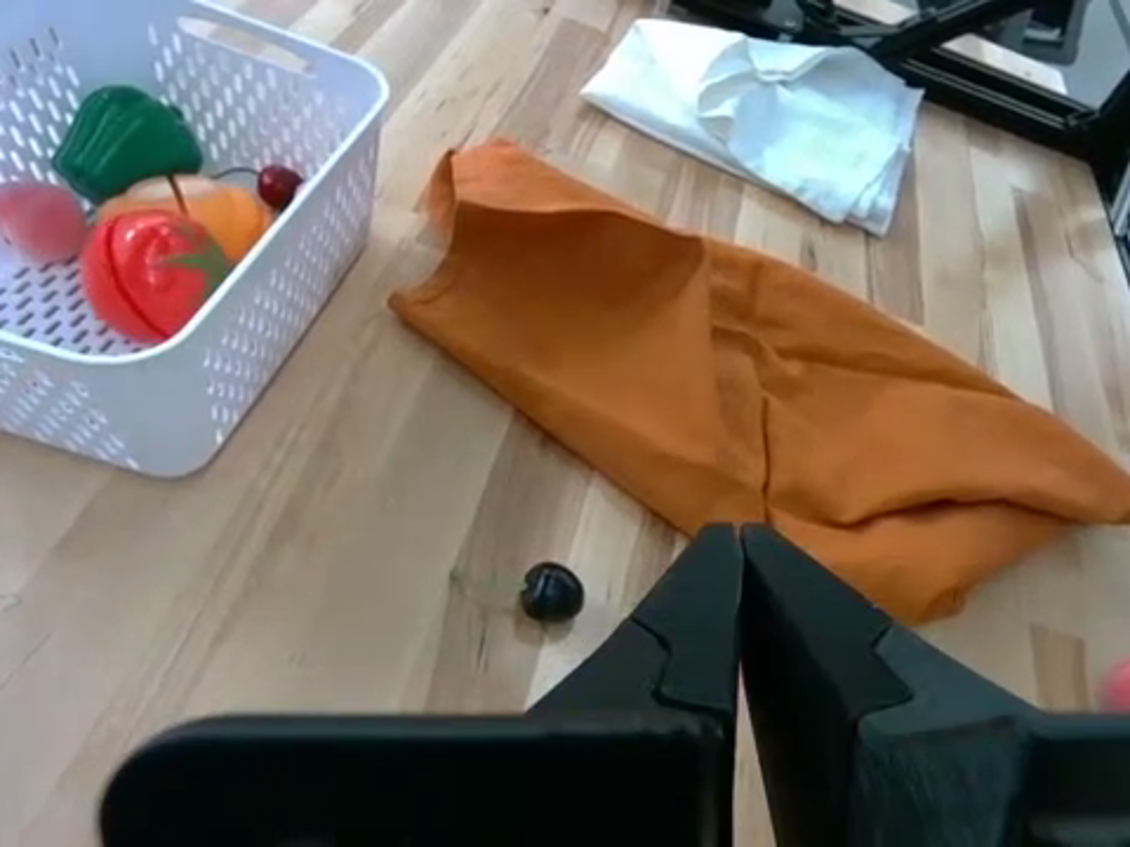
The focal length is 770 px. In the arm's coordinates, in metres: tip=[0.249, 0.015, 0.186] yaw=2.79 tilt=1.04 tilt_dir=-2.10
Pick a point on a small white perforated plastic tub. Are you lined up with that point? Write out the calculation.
Small white perforated plastic tub: pixel (34, 372)
Spot straight below the gripper: (549, 833)
Error right in the picture ~ -0.183 m
Error up in the picture ~ 0.107 m
Picture right, in the arm's axes = (cos(yaw), sin(yaw)) = (cos(2.79), sin(2.79)) = (-0.939, 0.344)
Picture up, in the arm's axes = (-sin(yaw), cos(yaw)) = (-0.344, -0.939)
Move = error right * picture right + error up * picture up = -0.183 * (-0.939, 0.344) + 0.107 * (-0.344, -0.939) = (0.135, -0.163) m
New position = tip + move = (0.249, 0.015) + (0.135, -0.163) = (0.384, -0.148) m
Length of the move = sqrt(0.135**2 + (-0.163)**2) = 0.212 m
Lined up (within 0.02 m)? 0.212 >= 0.02, so no
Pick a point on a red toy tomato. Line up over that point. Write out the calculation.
Red toy tomato: pixel (154, 267)
Spot straight below the gripper: (549, 833)
Error right in the picture ~ -0.183 m
Error up in the picture ~ 0.183 m
Picture right, in the arm's axes = (cos(yaw), sin(yaw)) = (cos(2.79), sin(2.79)) = (-0.939, 0.344)
Picture up, in the arm's axes = (-sin(yaw), cos(yaw)) = (-0.344, -0.939)
Move = error right * picture right + error up * picture up = -0.183 * (-0.939, 0.344) + 0.183 * (-0.344, -0.939) = (0.109, -0.235) m
New position = tip + move = (0.249, 0.015) + (0.109, -0.235) = (0.358, -0.220) m
Length of the move = sqrt(0.109**2 + (-0.235)**2) = 0.259 m
Already lined up (within 0.02 m)? 0.259 >= 0.02, so no
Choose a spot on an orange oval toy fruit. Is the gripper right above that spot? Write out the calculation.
Orange oval toy fruit: pixel (222, 208)
Spot straight below the gripper: (549, 833)
Error right in the picture ~ -0.176 m
Error up in the picture ~ 0.232 m
Picture right, in the arm's axes = (cos(yaw), sin(yaw)) = (cos(2.79), sin(2.79)) = (-0.939, 0.344)
Picture up, in the arm's axes = (-sin(yaw), cos(yaw)) = (-0.344, -0.939)
Move = error right * picture right + error up * picture up = -0.176 * (-0.939, 0.344) + 0.232 * (-0.344, -0.939) = (0.085, -0.278) m
New position = tip + move = (0.249, 0.015) + (0.085, -0.278) = (0.334, -0.263) m
Length of the move = sqrt(0.085**2 + (-0.278)**2) = 0.291 m
Lined up (within 0.02 m)? 0.291 >= 0.02, so no
